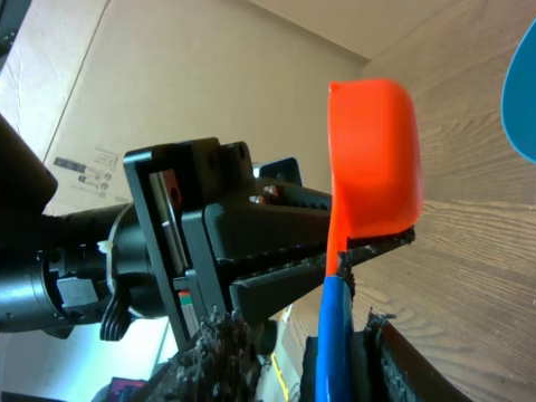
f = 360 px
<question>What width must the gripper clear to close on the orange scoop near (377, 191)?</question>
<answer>About 0.030 metres across.</answer>
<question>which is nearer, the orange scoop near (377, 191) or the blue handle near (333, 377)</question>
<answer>The blue handle, by the look of it.</answer>
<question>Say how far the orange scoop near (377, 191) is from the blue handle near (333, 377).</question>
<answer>Approximately 0.066 metres.</answer>
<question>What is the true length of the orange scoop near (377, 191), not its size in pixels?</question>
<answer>I'd put the orange scoop near (377, 191) at 0.055 metres.</answer>
